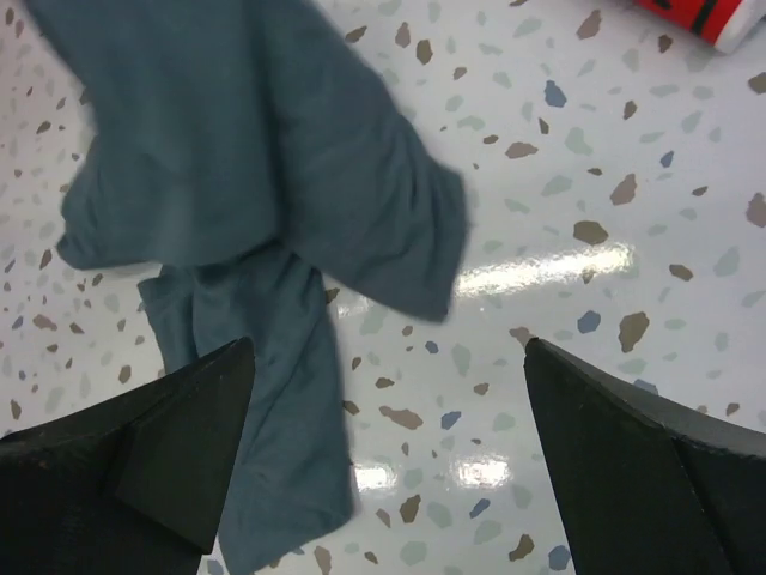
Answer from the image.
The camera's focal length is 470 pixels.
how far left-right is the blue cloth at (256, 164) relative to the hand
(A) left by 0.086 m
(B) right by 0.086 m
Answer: A
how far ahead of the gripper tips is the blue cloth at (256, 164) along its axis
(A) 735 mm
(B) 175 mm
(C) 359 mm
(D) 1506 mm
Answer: B
